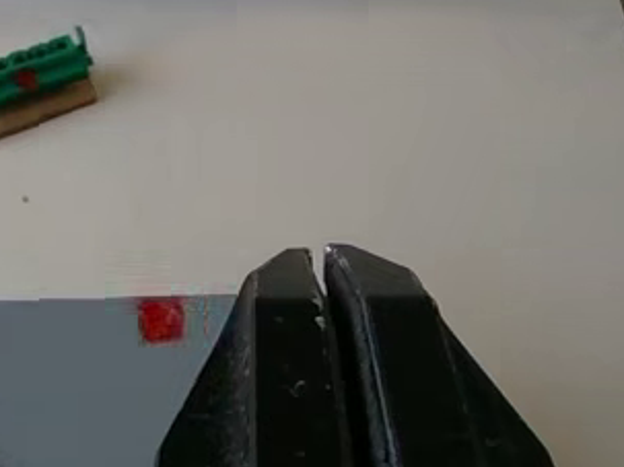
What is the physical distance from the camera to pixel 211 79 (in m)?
0.28

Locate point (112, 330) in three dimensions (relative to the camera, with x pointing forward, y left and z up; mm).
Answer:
(163, 41, -20)

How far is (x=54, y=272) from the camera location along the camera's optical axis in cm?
23.2

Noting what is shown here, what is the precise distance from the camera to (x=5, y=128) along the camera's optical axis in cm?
25.6

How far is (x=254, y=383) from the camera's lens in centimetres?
6.7

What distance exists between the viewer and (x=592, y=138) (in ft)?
0.90

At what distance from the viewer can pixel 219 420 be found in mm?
67

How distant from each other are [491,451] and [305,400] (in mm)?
15

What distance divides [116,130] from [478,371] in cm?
21.0

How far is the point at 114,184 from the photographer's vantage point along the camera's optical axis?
0.25 metres

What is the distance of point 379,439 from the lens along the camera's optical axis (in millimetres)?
65

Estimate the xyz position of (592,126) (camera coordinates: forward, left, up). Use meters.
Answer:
(0.276, -0.092, 0.035)

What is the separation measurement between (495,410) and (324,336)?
0.051 feet

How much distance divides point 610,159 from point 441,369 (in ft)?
0.71

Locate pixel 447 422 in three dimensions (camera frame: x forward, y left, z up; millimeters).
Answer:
(66, -11, -15)

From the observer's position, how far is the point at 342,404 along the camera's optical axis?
6.8 centimetres

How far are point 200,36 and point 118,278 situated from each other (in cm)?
10.3
